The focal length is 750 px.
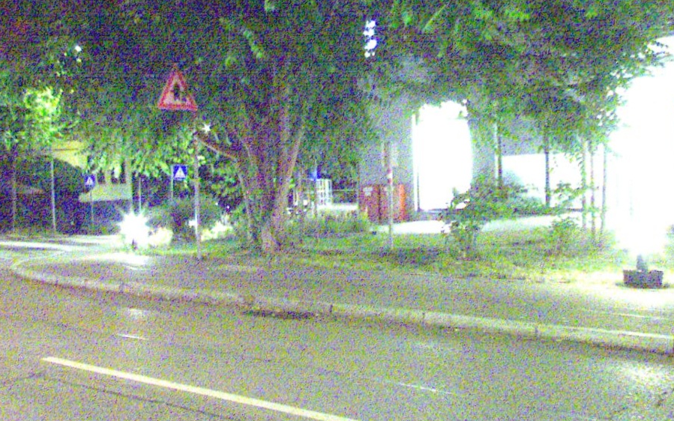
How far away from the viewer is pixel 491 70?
1246cm

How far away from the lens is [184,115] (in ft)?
40.8

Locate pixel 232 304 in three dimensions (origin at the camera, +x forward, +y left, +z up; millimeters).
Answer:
(9120, 1291, -1122)

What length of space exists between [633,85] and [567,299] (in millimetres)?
4996

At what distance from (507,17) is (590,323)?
351cm

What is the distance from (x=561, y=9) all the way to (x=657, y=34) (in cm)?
139

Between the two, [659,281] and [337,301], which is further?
[659,281]

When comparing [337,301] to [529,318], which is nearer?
[529,318]

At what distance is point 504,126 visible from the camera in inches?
528

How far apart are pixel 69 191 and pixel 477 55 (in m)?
29.6

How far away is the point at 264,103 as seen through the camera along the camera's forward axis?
41.1 feet

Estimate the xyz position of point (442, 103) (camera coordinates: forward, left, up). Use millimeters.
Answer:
(13322, -1762, 1794)

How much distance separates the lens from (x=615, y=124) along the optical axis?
11.2m

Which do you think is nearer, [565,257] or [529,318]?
[529,318]

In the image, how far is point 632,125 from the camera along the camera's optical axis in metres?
10.8

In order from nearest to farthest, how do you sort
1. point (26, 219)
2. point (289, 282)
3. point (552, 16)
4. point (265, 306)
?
point (265, 306), point (289, 282), point (552, 16), point (26, 219)

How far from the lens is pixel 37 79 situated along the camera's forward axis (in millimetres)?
12955

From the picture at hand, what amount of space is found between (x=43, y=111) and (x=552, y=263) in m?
25.7

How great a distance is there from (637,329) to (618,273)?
3408mm

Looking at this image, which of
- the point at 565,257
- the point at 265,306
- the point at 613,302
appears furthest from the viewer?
the point at 565,257

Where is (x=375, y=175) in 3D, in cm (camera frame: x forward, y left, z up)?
(2579, -121, 115)

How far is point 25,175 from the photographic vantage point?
102 feet

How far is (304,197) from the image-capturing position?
17328 millimetres
